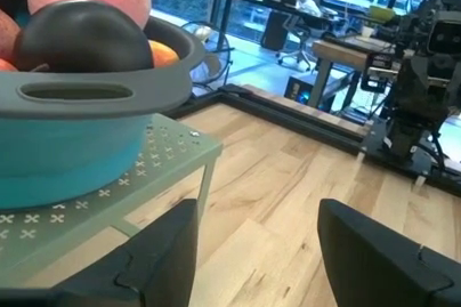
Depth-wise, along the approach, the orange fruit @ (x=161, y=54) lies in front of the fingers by 9.9 centimeters.
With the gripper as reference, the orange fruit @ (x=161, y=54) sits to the left.
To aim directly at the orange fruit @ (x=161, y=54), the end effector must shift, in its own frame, up.
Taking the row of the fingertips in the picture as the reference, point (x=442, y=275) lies below it.
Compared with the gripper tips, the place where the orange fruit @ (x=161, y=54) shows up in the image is higher.
